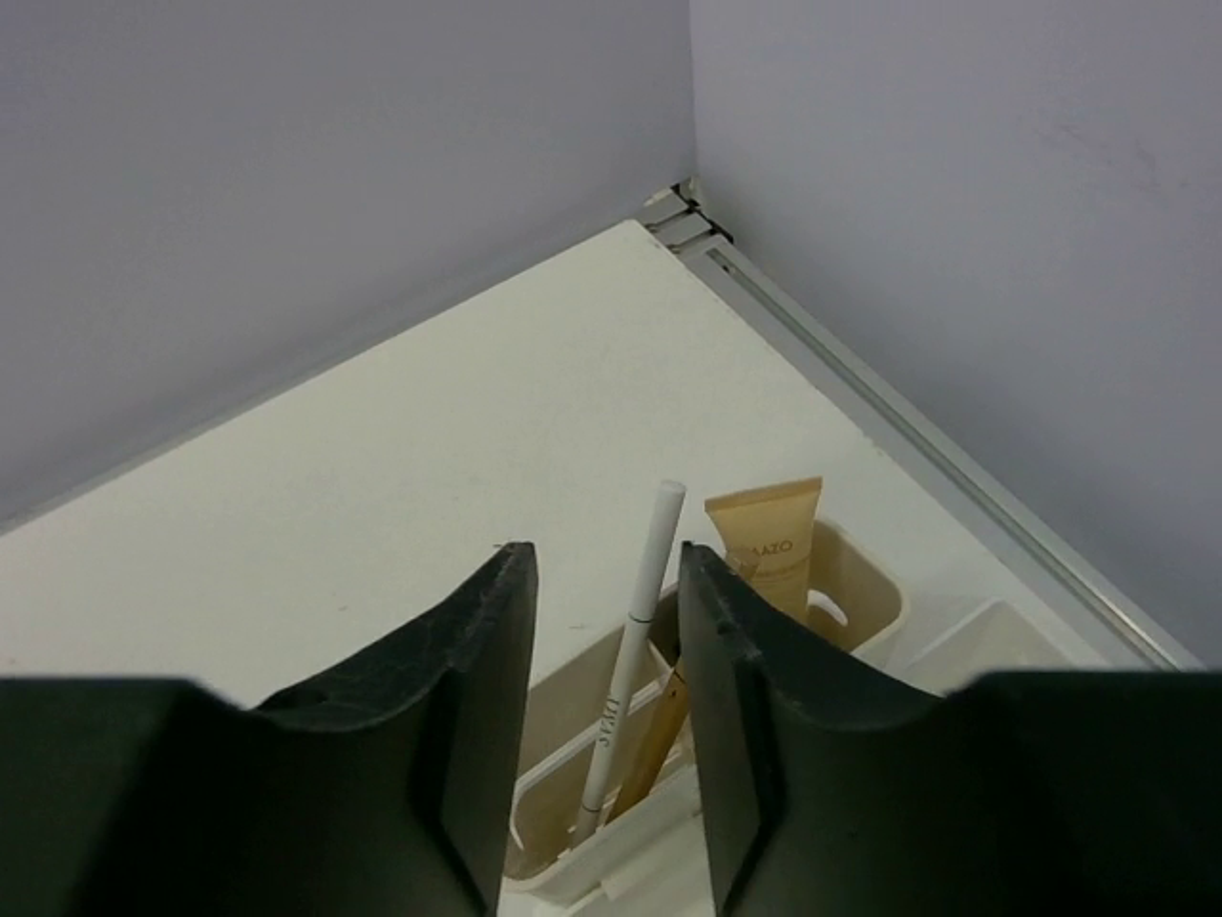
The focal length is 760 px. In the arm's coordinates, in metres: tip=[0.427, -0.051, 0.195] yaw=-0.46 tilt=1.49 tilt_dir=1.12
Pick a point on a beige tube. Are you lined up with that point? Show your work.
Beige tube: pixel (766, 524)
Going straight down, the gripper lands at: (642, 680)
Error right in the image ≈ 0.035 m
Error up in the image ≈ 0.030 m
Image right, in the arm's axes = (cos(yaw), sin(yaw)) = (cos(-0.46), sin(-0.46)) = (0.896, -0.444)
Image up, in the arm's axes = (-sin(yaw), cos(yaw)) = (0.444, 0.896)
Move = error right × image right + error up × image up = 0.035 × (0.896, -0.444) + 0.030 × (0.444, 0.896) = (0.045, 0.011) m
Goal = tip + move = (0.427, -0.051) + (0.045, 0.011) = (0.472, -0.040) m
Distance to move = √(0.045² + 0.011²) = 0.046 m
Lined up (within 0.02 m)? 0.046 ≥ 0.02, so no
